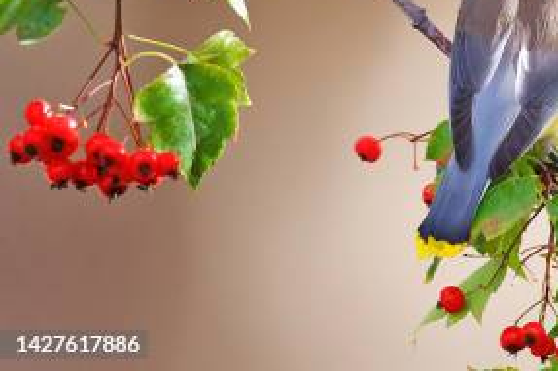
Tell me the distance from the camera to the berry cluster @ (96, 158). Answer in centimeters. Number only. 71.4
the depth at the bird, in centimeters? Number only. 77.1
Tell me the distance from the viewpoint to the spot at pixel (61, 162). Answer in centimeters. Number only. 71.7
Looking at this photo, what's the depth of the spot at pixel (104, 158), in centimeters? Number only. 71.3
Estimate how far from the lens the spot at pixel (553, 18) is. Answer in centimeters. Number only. 77.1
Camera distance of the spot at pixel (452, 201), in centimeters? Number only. 72.7
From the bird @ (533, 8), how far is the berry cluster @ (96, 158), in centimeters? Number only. 15.3
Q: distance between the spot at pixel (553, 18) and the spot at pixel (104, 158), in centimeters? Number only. 15.6
